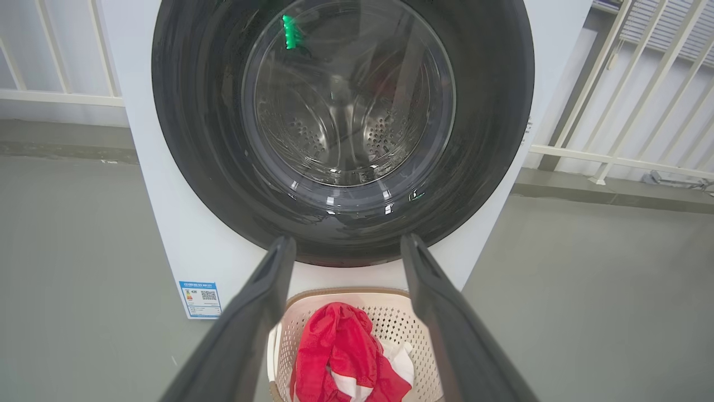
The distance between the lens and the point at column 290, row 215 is 446 mm.
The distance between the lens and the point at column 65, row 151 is 1091 mm.
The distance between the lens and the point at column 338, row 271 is 561 mm.
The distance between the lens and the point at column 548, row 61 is 386 mm.
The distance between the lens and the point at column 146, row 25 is 317 mm.
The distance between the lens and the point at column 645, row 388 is 617 mm.
